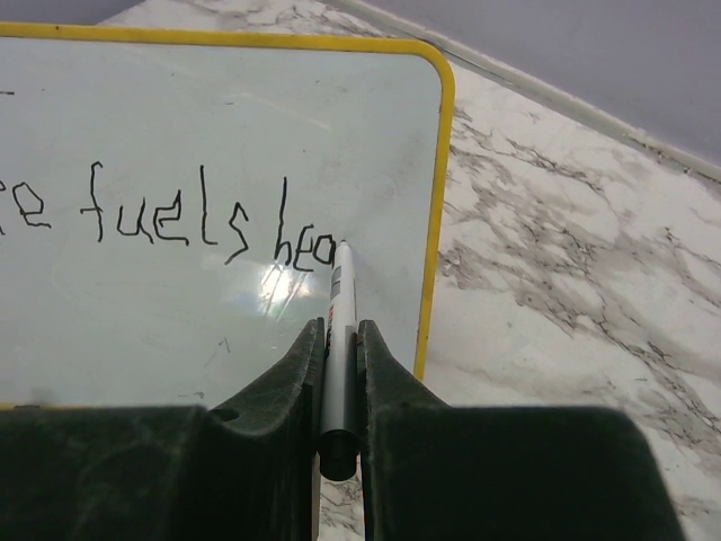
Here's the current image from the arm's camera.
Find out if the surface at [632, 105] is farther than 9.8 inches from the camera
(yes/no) yes
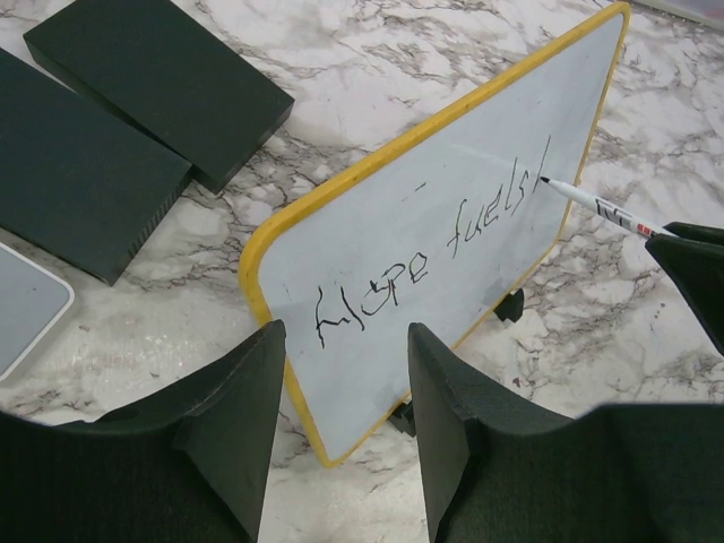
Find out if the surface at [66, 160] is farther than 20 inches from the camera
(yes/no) no
